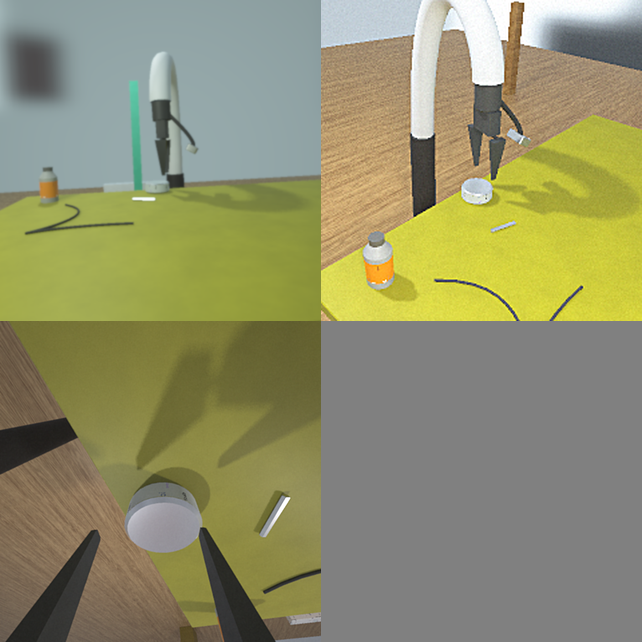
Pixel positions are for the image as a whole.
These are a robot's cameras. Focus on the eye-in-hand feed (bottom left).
Operator: Give me the range from the camera to the can @ 163,517.
A. 6.8 centimetres B. 14.1 centimetres
Robot: B
Operator: Range to the point at 247,383?
A. 11.4 centimetres B. 16.3 centimetres
Robot: A
Operator: Who's closer to the camera, the point at 140,443 or the point at 138,586?
A. the point at 140,443 B. the point at 138,586
Robot: A
Operator: What's the camera's distance to the point at 254,434?
A. 13.5 centimetres B. 6.5 centimetres C. 3.1 centimetres
Robot: A
Operator: Tell me the distance between the camera and the point at 191,454.
A. 4.6 centimetres B. 9.9 centimetres C. 6.8 centimetres D. 14.4 centimetres
Robot: D
Operator: the depth at the point at 119,423?
A. 30.6 centimetres B. 12.8 centimetres C. 19.8 centimetres D. 47.2 centimetres
Robot: B
